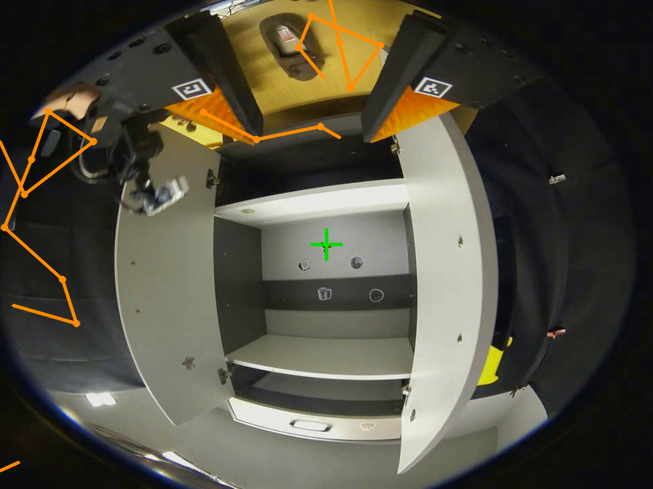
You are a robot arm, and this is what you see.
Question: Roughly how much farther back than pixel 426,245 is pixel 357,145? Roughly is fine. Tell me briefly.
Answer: Roughly 22 centimetres farther from the camera.

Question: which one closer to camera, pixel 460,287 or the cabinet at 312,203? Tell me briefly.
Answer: Pixel 460,287.

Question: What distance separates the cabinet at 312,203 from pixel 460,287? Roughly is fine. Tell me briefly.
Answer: My estimate is 39 centimetres.

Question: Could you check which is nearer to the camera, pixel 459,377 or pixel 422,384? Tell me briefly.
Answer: Should be pixel 459,377.

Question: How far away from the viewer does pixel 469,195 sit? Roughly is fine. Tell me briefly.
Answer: About 14 centimetres.

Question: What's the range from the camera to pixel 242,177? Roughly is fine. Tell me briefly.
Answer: I'd estimate 62 centimetres.

